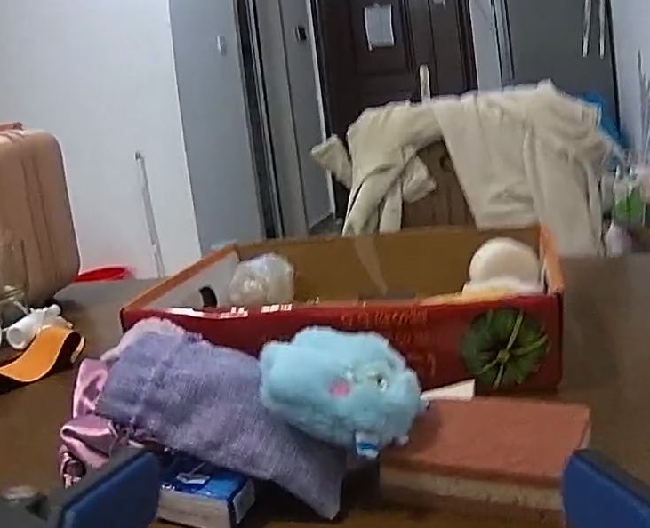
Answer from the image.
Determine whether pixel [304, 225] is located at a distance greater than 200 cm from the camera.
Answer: yes
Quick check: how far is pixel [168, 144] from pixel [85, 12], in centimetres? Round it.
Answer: approx. 80 cm
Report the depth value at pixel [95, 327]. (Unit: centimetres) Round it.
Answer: approx. 70 cm
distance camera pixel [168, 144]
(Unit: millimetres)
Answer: approx. 2978 mm
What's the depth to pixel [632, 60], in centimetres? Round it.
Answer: approx. 234 cm
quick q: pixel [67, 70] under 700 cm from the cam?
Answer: yes
